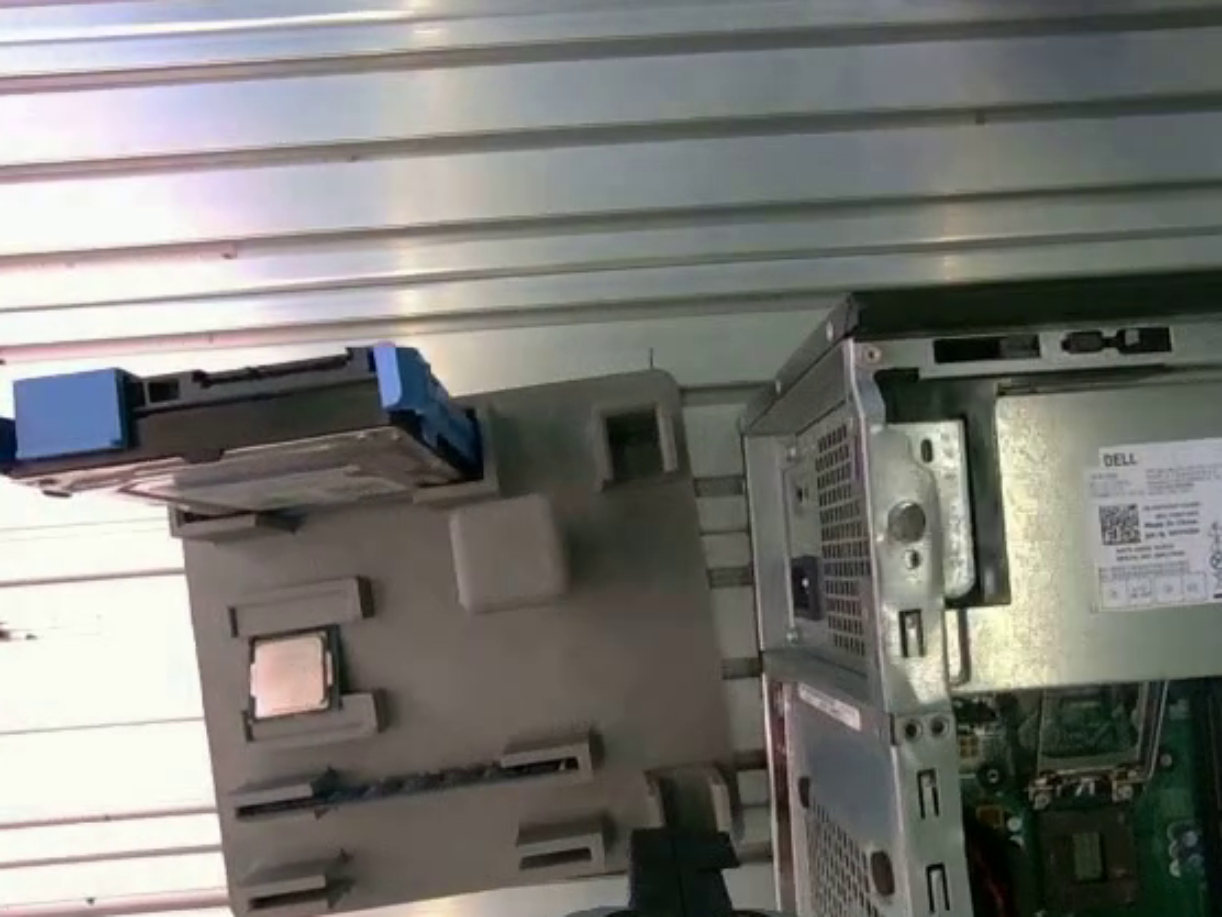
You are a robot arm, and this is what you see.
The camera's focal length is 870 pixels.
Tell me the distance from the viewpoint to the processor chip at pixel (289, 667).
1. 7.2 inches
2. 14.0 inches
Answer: 2. 14.0 inches
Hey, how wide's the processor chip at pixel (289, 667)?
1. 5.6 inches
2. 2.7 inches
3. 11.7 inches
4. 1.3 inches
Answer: 4. 1.3 inches
